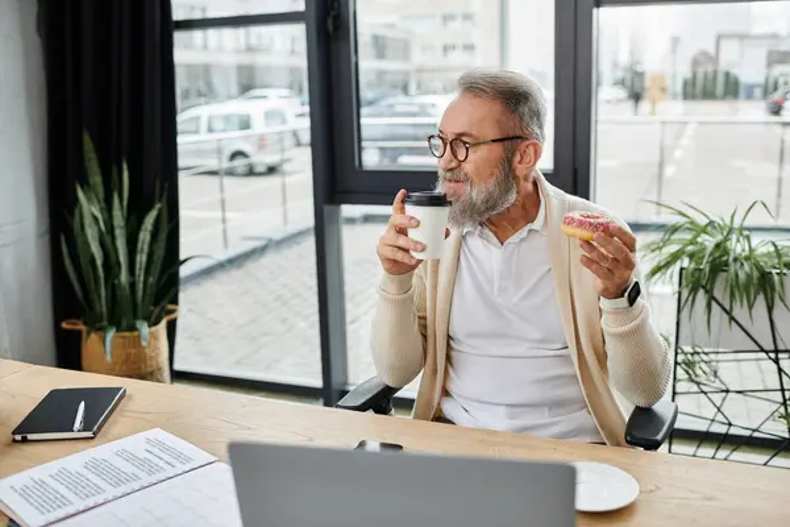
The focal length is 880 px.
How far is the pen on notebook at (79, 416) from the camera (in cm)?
171.7
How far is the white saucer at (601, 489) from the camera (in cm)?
136.5
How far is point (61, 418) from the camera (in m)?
1.739
